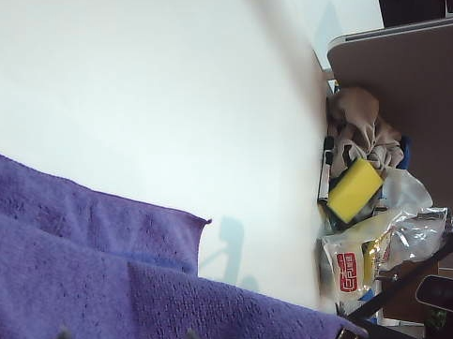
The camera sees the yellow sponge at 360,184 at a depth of 76.9 cm.
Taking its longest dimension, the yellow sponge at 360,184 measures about 10.4 cm.
